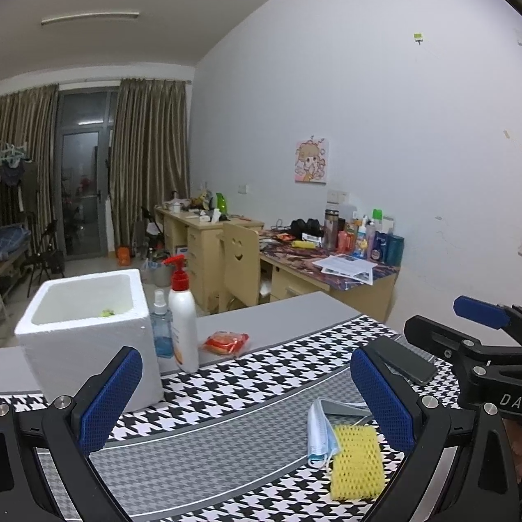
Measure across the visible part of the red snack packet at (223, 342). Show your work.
True size ≈ 7.3 cm
Opposite edges: (205, 341), (244, 345)
Size in pixels = √((244 - 205)² + (345 - 341)²) = 39 px
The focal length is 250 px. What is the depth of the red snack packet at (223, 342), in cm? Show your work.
Depth = focal length × true size / size in pixels = 250 × 7.3 / 39 = 46.8 cm
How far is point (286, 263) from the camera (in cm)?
102.9
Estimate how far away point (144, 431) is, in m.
0.274
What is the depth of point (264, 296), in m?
1.244
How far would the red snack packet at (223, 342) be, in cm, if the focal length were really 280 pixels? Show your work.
Depth = focal length × true size / size in pixels = 280 × 7.3 / 39 = 52.4 cm
